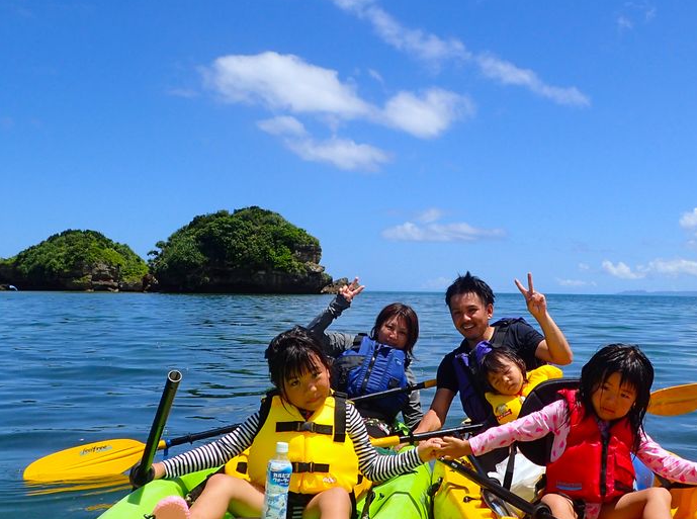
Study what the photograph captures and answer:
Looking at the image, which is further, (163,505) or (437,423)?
(437,423)

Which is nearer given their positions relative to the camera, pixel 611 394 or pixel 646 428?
pixel 611 394

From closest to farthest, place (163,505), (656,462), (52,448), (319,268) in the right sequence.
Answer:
(163,505)
(656,462)
(52,448)
(319,268)

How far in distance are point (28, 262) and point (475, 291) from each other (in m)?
64.6

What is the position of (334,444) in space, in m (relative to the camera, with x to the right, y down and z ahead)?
(-0.07, 1.02, 3.80)

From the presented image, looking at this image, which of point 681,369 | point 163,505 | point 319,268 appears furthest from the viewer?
point 319,268

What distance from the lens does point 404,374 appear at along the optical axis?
20.0ft

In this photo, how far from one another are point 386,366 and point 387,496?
75.8 inches

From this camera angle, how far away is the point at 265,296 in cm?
5387

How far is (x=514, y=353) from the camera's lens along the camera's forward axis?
16.3 feet

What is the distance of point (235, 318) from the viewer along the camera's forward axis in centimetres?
2652

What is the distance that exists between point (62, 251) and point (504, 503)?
62.3m

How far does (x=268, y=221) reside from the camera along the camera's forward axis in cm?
6232

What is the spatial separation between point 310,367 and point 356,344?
2.96m

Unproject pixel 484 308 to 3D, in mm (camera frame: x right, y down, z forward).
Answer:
(1072, 387, 5345)

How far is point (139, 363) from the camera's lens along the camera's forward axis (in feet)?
42.5

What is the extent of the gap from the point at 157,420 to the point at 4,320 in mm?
22286

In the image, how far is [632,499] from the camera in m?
3.38

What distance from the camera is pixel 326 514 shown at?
3513mm

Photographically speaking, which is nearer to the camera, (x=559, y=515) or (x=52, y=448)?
(x=559, y=515)

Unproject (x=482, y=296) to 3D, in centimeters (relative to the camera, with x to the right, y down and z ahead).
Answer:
(105, 30, 532)

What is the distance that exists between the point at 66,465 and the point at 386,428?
2.55 meters

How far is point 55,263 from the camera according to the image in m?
60.1
